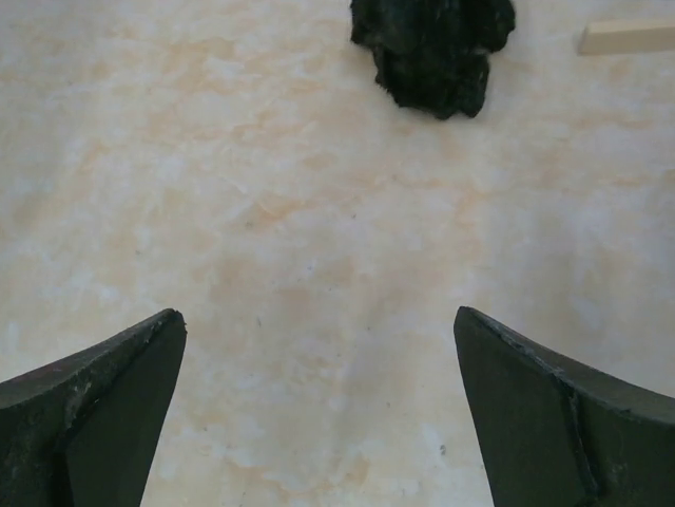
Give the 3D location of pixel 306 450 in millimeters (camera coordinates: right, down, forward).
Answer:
(-21, 134, 308)

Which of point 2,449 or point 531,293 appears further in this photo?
point 531,293

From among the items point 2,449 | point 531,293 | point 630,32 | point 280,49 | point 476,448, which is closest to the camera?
point 2,449

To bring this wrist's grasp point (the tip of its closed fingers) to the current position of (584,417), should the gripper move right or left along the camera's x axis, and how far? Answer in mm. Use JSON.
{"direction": "right", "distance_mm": 48}

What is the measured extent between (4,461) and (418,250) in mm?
304

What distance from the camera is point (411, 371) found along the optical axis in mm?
316

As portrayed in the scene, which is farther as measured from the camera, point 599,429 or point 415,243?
point 415,243

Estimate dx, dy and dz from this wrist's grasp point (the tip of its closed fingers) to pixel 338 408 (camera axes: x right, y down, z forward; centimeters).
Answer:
(0.6, 8.5, 16.6)

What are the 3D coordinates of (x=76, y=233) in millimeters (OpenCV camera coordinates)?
(-234, -17, 403)

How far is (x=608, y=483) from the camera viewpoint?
0.07 meters

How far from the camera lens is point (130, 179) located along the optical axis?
41.6 centimetres

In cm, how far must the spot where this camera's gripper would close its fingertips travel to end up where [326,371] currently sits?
18.7

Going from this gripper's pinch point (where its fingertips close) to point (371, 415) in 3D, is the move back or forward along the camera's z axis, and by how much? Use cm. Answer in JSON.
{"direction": "forward", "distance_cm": 16.1}

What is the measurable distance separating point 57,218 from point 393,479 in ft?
1.20

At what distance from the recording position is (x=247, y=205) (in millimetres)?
386

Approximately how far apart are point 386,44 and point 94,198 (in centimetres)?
29.1

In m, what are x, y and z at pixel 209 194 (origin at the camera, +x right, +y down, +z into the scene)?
(-0.112, -0.051, 0.396)

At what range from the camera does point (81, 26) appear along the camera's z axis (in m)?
0.51

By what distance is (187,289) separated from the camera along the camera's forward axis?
0.37 m

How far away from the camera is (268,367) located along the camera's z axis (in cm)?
33.3

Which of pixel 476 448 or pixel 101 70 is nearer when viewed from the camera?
pixel 476 448

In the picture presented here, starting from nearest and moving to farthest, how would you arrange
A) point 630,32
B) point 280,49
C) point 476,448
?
point 476,448, point 630,32, point 280,49

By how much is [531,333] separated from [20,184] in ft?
1.55

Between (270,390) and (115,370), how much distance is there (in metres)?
0.24

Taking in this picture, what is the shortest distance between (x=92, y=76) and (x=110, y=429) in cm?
48.6

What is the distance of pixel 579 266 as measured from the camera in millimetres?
324

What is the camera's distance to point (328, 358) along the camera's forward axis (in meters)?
0.33
